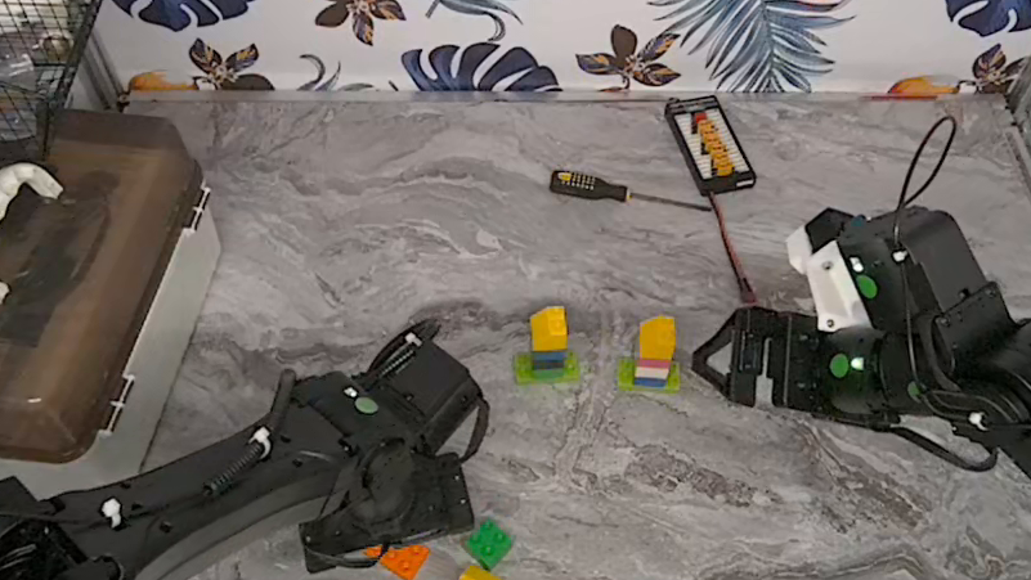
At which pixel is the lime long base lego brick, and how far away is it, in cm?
(527, 367), 96.6 cm
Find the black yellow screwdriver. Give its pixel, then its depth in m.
(563, 180), 1.117 m
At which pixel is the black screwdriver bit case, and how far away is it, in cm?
(717, 160), 114.8 cm
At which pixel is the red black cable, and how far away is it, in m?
(721, 216), 1.113 m
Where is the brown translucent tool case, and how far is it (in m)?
(52, 243), 0.859 m
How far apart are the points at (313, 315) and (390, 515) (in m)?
0.354
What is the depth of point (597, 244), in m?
1.090
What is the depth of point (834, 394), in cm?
63.3
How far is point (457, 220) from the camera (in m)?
1.115
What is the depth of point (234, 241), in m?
1.098
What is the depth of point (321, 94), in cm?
126.6
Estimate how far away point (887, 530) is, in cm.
89.0
